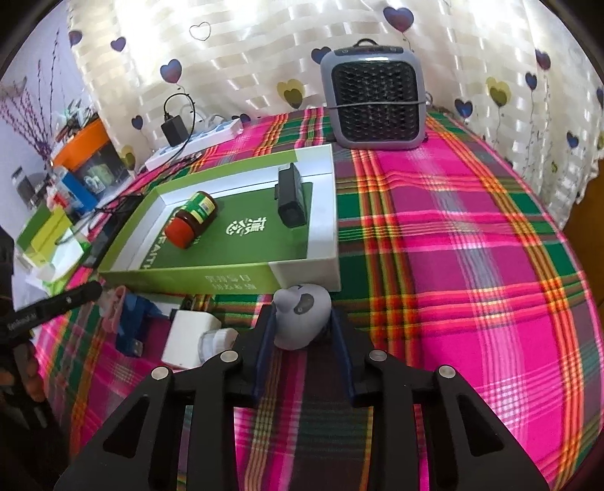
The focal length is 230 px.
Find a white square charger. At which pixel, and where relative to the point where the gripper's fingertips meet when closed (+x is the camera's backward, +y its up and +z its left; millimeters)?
(191, 338), offset (3, -17, 69)

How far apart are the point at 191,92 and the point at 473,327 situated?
639 mm

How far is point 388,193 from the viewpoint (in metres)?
0.199

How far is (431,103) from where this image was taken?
371mm

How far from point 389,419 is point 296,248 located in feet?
0.466

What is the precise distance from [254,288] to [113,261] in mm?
180

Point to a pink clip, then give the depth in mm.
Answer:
(113, 308), 165 mm

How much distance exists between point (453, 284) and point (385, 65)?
21.9cm

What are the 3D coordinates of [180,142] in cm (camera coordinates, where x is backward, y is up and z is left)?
(-43.6, 25.4, 27.4)

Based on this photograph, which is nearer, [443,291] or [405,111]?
[443,291]

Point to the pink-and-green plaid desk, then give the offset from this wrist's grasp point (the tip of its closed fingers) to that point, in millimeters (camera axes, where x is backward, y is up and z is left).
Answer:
(472,264), offset (-3, 28, -121)

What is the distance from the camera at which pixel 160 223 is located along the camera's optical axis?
259 millimetres

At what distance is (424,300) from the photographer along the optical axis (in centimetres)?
12.8

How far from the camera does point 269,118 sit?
0.460 meters

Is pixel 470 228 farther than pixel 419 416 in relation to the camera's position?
Yes

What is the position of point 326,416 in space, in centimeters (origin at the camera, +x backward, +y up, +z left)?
(-10.0, -8.6, -1.4)

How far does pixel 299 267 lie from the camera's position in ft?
0.434

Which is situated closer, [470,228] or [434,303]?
[434,303]

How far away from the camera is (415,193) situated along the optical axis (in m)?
0.191

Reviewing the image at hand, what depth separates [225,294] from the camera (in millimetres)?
166
